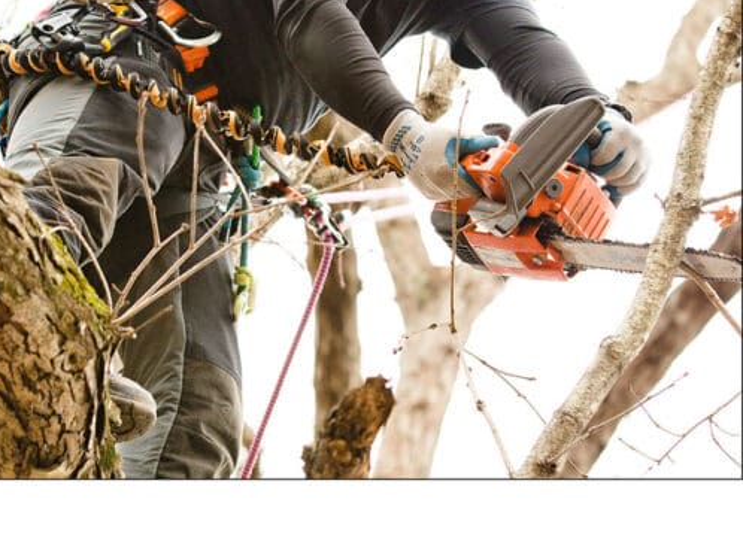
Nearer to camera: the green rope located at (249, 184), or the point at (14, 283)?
the point at (14, 283)

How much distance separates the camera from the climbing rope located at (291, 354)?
about 9 feet

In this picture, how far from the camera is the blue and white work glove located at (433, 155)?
about 9 feet

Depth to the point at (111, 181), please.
about 8 feet

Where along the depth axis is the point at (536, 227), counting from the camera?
about 9 feet

